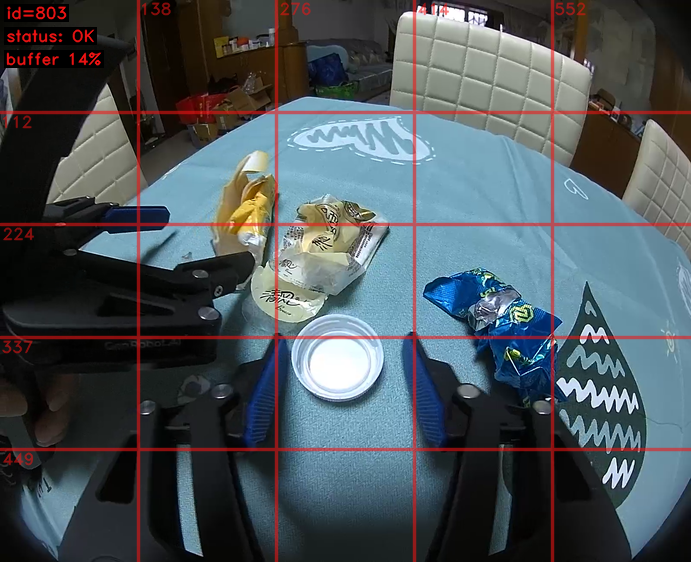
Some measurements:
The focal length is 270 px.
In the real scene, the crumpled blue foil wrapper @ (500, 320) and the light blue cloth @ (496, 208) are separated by 13.7 cm, point to point.
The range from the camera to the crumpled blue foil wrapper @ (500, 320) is 10.4 cm.
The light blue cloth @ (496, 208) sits 19.8 cm from the camera.
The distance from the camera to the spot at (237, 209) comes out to 15.8 cm.
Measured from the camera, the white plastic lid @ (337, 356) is 11.8 cm away.
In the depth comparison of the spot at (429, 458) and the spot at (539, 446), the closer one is the spot at (539, 446).
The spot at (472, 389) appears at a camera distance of 7.5 cm.
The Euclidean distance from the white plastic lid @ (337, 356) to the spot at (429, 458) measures 6.4 cm.
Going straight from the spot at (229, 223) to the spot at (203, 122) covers 242.6 cm.
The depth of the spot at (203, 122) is 180.9 cm.
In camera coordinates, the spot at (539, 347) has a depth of 8.4 cm.
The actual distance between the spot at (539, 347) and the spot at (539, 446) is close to 5.1 cm.
